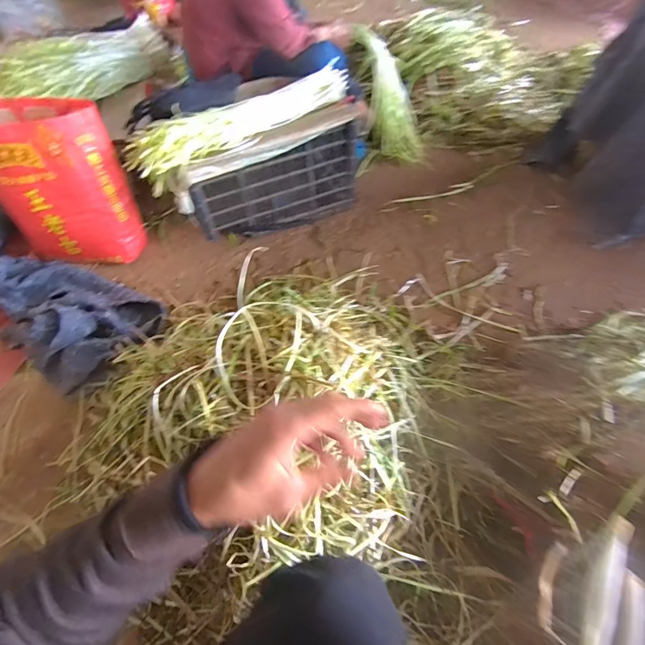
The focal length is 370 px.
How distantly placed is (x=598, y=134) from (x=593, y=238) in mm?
412

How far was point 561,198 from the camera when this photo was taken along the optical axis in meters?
1.265

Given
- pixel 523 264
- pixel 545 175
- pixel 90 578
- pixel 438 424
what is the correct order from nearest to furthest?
1. pixel 90 578
2. pixel 438 424
3. pixel 523 264
4. pixel 545 175

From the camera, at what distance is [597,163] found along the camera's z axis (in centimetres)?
117.7

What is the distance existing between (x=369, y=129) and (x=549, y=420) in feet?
3.817

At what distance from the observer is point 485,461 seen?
70.5 centimetres

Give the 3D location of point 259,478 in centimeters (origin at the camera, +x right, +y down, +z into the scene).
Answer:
(-4.0, 10.1, 24.0)

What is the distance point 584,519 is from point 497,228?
0.876 m

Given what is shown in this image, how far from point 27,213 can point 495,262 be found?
129.4 cm

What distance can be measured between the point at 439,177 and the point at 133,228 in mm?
1041

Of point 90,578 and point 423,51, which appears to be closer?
point 90,578

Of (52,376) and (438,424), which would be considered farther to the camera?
(52,376)

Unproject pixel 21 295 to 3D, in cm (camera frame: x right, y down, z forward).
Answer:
(-84.1, -7.7, 103.8)

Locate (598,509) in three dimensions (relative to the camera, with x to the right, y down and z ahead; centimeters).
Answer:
(42.5, 28.8, 57.2)

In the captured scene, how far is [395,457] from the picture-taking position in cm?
64.4

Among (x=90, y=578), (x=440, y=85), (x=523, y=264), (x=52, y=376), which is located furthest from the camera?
(x=440, y=85)

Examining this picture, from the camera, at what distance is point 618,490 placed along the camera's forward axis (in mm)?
576

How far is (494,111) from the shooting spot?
153.2cm

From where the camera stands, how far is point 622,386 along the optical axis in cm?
64.7

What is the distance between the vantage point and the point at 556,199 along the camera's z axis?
4.136 feet

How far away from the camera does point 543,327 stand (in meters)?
0.958

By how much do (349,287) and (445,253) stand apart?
0.339 meters

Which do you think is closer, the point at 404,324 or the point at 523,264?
the point at 404,324
